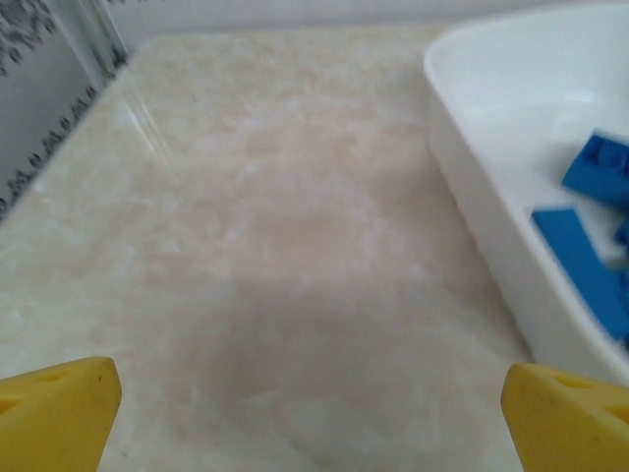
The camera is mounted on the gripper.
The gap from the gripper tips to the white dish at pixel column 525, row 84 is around 253 mm.
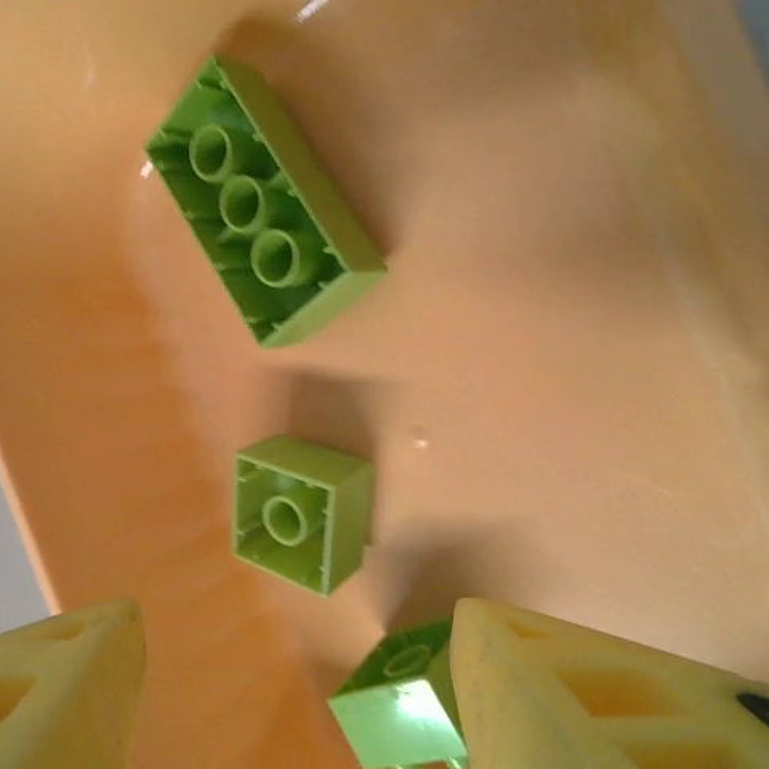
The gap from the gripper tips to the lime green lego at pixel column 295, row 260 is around 81 mm.
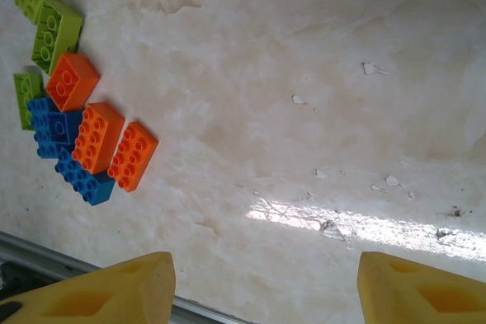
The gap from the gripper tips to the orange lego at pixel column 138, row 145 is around 230 mm.
